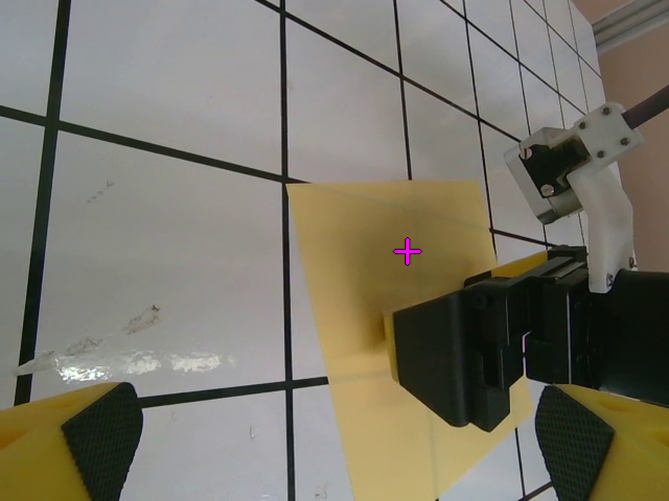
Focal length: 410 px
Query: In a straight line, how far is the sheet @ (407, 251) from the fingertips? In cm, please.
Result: 17.7
